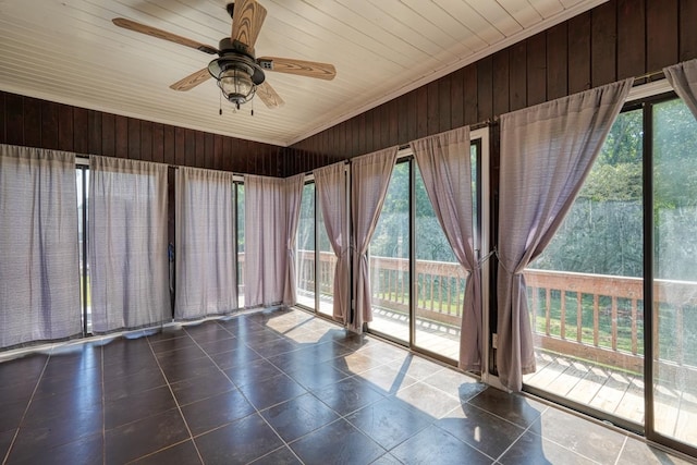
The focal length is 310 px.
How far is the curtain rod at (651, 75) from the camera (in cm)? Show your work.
Edge pixels: (635, 77), (663, 73)
Actual size ~ 17.3 cm
Size in pixels = sqrt((663 - 635)**2 + (77 - 73)**2) = 28 px
Depth = focal length * actual size / size in pixels = 310 * 17.3 / 28 = 191.5 cm
